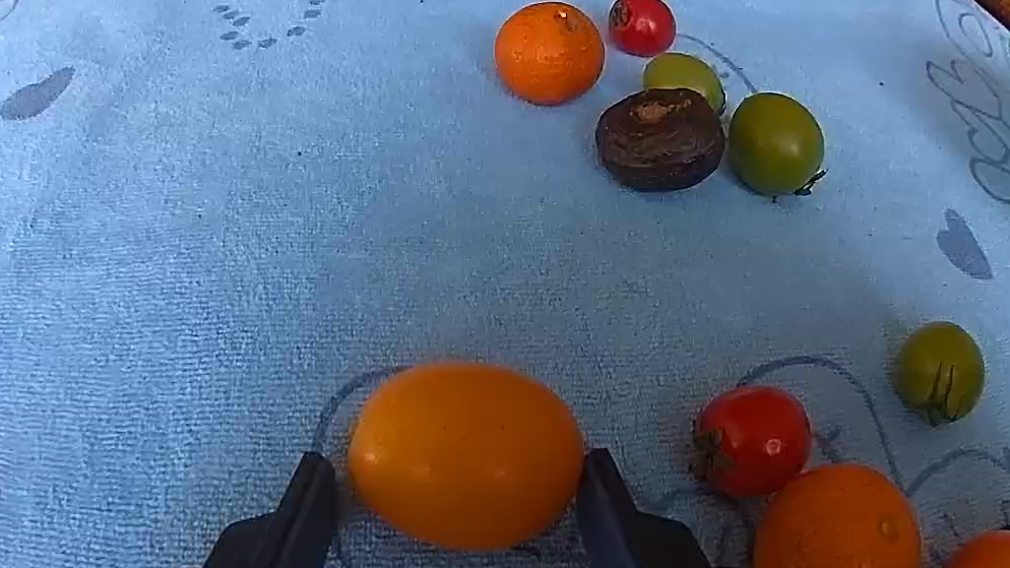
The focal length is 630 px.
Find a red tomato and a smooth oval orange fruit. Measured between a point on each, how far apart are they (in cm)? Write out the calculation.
Red tomato: at (753, 435), depth ≈ 12.2 cm
Smooth oval orange fruit: at (464, 453), depth ≈ 10.3 cm
Offset across the image ≈ 6.2 cm
Depth offset = 12.2 − 10.3 = 1.9 cm
Total distance = √(offset across the image² + depth offset²) = √(6.2² + 1.9²) = 6.5 cm
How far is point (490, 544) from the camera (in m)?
0.105
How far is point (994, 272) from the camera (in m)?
0.185
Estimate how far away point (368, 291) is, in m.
0.159
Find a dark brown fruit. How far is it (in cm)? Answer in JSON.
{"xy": [656, 137], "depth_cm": 17.7}
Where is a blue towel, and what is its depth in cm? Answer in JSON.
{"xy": [216, 169], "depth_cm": 18.2}
